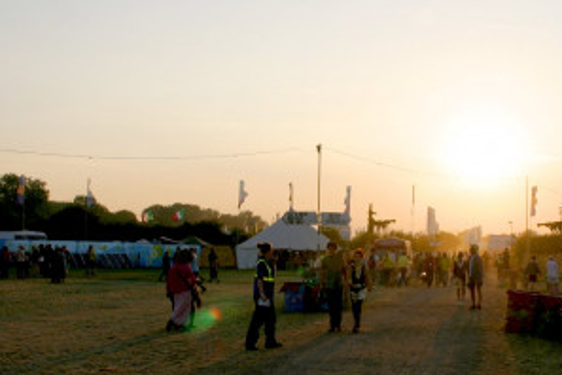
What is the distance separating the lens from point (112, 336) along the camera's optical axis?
15.2 metres

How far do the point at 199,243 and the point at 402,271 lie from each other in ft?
85.0

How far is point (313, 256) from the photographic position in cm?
5782

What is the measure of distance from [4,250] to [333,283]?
90.2 feet

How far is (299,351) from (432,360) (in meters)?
2.54

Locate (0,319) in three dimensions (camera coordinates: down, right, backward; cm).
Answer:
(335, -701, -1827)

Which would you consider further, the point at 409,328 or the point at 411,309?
the point at 411,309

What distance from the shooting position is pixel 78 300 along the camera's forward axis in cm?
2482

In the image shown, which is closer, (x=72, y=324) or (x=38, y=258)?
(x=72, y=324)

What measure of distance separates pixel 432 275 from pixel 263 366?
85.8 ft

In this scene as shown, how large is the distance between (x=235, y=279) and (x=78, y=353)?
2946 cm

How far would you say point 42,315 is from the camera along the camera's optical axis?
1944 cm

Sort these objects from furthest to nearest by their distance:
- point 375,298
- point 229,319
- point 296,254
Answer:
point 296,254 → point 375,298 → point 229,319

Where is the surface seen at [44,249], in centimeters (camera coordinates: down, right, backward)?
(336, -1253, -3870)

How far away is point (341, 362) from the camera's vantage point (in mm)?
11330

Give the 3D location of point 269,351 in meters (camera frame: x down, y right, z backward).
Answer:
(3.02, -0.20, -12.80)

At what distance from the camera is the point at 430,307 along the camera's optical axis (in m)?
22.2

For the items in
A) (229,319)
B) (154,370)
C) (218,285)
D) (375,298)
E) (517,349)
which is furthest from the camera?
(218,285)

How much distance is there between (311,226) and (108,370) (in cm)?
4794

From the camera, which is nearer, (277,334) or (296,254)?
(277,334)

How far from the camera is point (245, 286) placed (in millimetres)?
34411

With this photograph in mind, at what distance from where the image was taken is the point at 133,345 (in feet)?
44.9

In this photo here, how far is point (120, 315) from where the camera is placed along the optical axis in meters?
19.7
